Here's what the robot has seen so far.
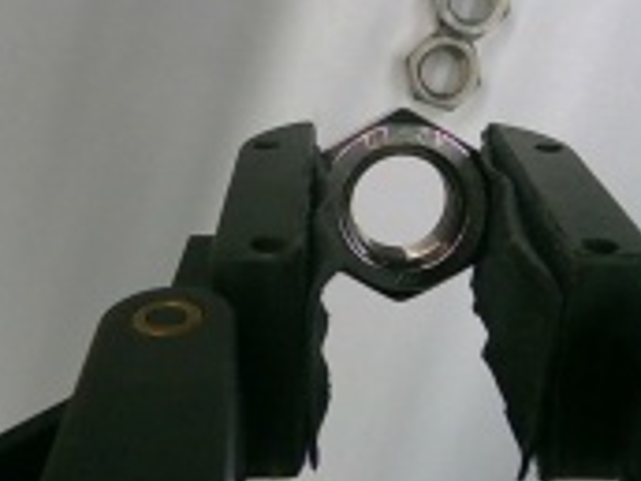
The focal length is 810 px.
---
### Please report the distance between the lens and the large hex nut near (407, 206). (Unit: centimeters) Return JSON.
{"result_cm": 25.6}

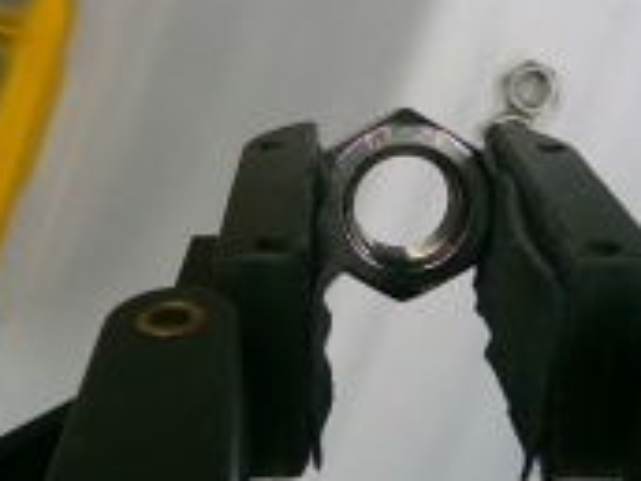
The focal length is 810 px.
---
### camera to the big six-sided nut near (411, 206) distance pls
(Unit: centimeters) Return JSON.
{"result_cm": 35.7}

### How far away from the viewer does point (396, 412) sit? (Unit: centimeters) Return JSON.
{"result_cm": 36.8}

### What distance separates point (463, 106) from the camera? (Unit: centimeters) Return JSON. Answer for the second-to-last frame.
{"result_cm": 25.0}

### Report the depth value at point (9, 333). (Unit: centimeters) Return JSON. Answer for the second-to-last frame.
{"result_cm": 26.5}

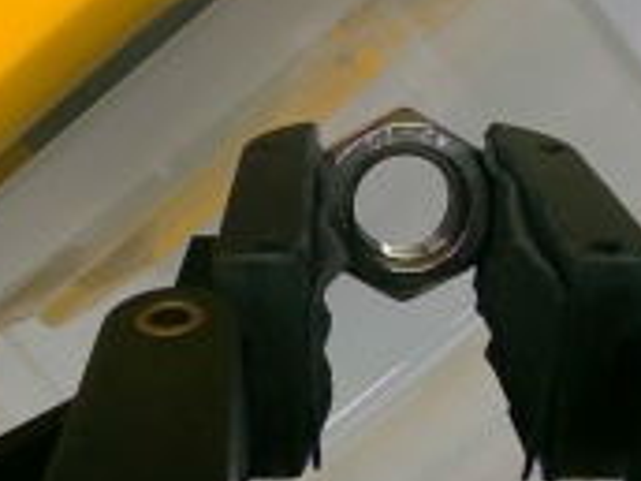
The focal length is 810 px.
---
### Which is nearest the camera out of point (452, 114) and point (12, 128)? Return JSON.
{"result": "point (12, 128)"}

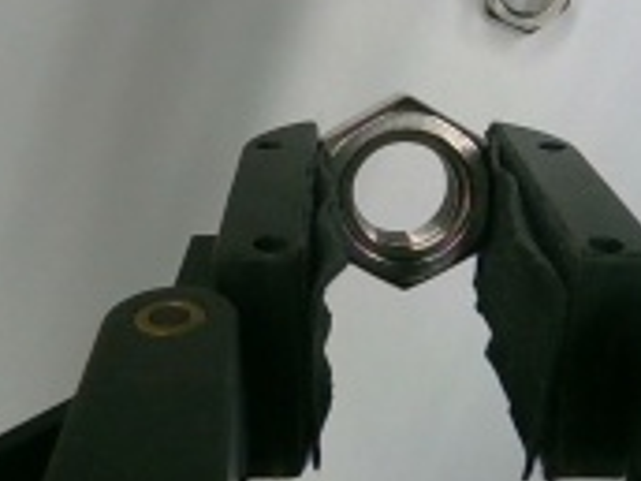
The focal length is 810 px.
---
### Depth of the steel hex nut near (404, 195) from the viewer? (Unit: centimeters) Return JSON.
{"result_cm": 22.6}

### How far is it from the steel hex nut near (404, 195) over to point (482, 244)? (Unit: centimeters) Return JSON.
{"result_cm": 11.5}

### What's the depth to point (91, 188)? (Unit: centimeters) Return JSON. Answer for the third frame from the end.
{"result_cm": 36.5}

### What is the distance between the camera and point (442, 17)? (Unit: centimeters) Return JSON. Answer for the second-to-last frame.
{"result_cm": 37.6}

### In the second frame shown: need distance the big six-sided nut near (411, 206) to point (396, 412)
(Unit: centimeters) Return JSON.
{"result_cm": 9.4}

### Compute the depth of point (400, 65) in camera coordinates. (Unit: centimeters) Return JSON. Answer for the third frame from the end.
{"result_cm": 35.0}

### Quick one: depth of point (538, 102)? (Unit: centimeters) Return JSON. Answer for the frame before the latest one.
{"result_cm": 37.9}

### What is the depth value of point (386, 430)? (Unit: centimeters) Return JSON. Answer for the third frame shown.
{"result_cm": 39.3}

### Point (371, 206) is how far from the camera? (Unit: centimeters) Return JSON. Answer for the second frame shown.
{"result_cm": 35.8}

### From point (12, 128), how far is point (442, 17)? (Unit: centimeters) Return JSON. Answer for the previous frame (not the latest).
{"result_cm": 32.0}

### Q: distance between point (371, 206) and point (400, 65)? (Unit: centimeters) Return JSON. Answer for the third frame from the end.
{"result_cm": 6.3}

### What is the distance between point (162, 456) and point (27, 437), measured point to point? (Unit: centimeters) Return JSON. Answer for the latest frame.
{"result_cm": 1.9}

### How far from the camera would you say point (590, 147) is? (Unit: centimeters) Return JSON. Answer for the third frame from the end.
{"result_cm": 34.8}

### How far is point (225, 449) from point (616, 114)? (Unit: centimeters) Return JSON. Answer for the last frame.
{"result_cm": 18.3}

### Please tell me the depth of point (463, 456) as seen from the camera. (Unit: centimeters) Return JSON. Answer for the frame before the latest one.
{"result_cm": 39.4}

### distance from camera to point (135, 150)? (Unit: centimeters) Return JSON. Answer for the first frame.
{"result_cm": 25.4}

